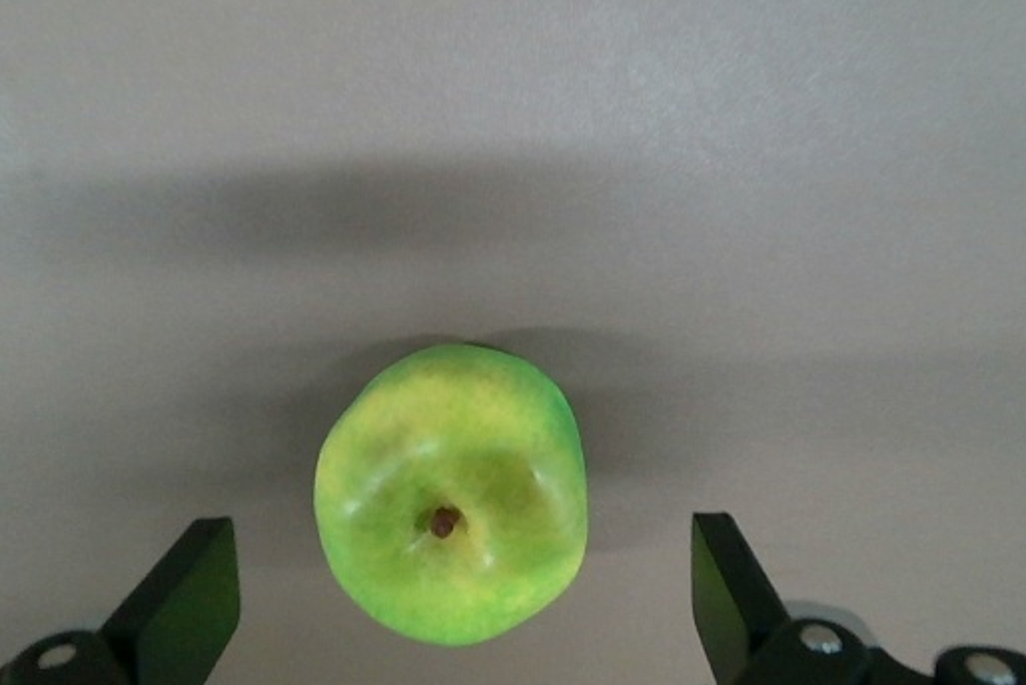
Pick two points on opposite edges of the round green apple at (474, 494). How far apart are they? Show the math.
Actual size ≈ 7.3 cm
Opposite edges: (316, 494), (585, 494)
Size in pixels = 585 − 316 = 269 px
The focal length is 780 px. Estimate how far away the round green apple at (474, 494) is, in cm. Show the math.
Distance = focal length × actual size / size in pixels = 780 × 7.3 / 269 = 21.2 cm
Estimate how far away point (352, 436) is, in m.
0.208
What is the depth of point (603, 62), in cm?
24.7
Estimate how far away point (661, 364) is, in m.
0.260
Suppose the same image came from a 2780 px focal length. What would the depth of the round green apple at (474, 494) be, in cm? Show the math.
Distance = focal length × actual size / size in pixels = 2780 × 7.3 / 269 = 75.4 cm
